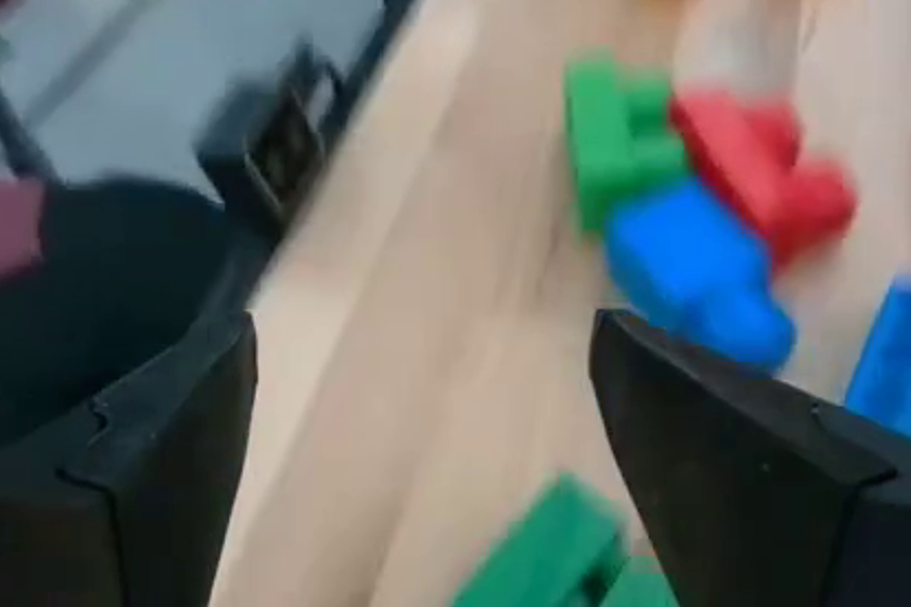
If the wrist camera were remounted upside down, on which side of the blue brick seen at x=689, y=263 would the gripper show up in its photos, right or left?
Right
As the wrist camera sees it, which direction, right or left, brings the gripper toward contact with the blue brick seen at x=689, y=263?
Right
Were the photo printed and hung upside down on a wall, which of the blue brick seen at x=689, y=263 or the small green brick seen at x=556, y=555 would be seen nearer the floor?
The blue brick
